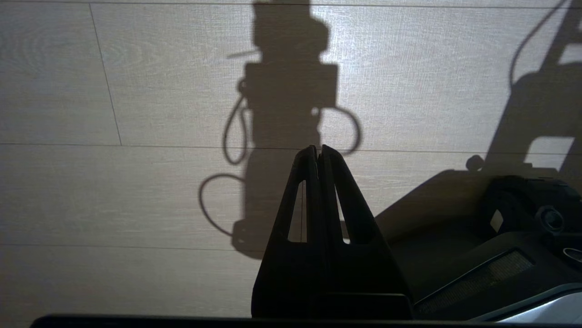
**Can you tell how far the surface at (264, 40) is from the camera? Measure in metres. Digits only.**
0.394

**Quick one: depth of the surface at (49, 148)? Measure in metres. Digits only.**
0.468

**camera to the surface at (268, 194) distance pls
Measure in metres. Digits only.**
0.485

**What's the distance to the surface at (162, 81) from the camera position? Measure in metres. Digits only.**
0.419

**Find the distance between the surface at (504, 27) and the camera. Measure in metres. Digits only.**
0.379

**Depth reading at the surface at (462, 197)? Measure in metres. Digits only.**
0.477

